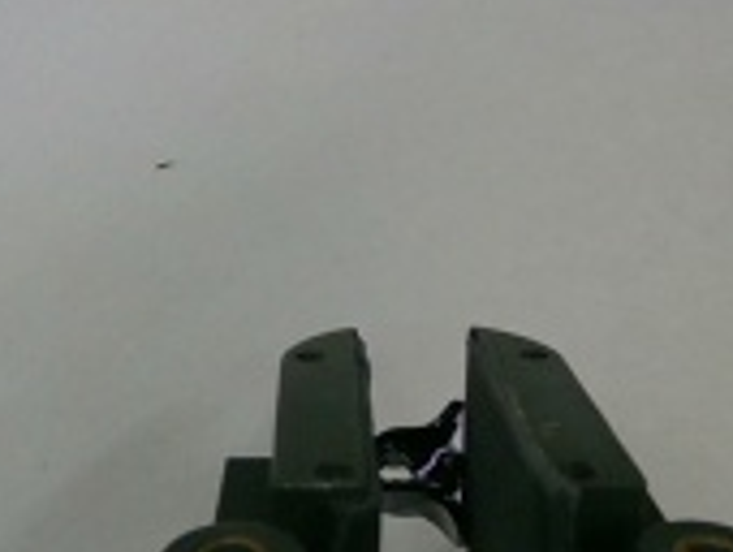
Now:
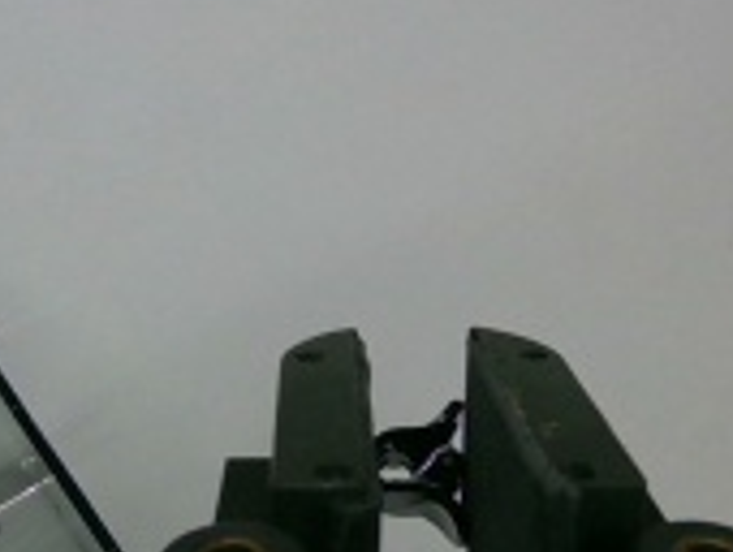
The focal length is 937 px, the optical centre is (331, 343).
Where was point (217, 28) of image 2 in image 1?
out of view
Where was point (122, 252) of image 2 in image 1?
out of view
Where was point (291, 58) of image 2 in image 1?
out of view
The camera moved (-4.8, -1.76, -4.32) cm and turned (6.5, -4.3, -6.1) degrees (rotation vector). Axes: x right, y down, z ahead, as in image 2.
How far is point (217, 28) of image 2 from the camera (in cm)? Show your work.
Same point in image 1: out of view, so can't triangulate
Depth by eye ≈ 28.6 cm
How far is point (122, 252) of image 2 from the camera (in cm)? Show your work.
Same point in image 1: out of view, so can't triangulate
Depth by eye ≈ 23.1 cm
